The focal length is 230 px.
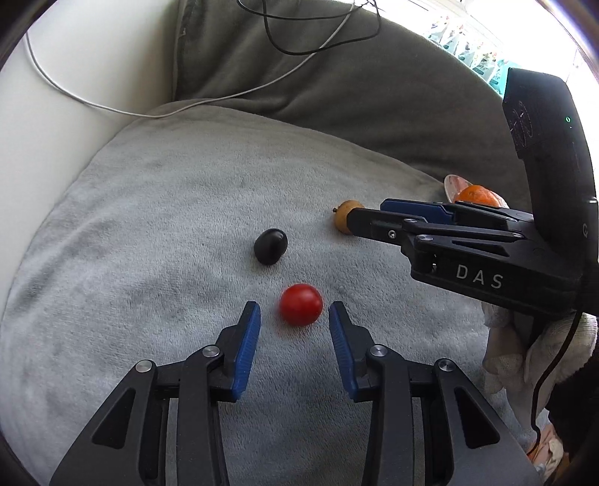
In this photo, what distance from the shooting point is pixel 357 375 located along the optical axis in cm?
6.7

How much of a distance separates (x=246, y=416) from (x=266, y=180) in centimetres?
17.6

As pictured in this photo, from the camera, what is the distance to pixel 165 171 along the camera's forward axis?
171 mm

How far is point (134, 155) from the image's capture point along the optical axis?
17.2 cm

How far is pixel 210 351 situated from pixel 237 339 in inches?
0.49

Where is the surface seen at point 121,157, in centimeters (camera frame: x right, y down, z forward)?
(-17.2, -9.1, 16.7)

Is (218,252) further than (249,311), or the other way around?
(218,252)

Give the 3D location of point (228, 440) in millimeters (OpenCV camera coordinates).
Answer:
(-33, 95, 81)

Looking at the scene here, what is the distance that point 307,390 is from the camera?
4.21 inches

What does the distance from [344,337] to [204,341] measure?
7.3 centimetres

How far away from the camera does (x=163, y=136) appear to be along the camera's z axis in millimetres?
196

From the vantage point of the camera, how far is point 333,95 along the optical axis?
0.850 feet

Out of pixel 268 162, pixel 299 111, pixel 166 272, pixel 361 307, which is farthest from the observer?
pixel 299 111

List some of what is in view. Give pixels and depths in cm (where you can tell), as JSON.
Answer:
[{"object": "tan fruit", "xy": [341, 221]}, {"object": "dark plum", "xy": [270, 246], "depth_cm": 14.1}, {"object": "red tomato", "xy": [301, 305], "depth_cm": 12.1}, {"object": "grey cushion", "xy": [149, 224], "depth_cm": 13.9}]

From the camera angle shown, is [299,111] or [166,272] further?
[299,111]

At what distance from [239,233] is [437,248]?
0.402 ft

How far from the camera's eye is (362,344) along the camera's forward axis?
0.263 ft

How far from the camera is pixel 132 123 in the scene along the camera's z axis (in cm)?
19.7
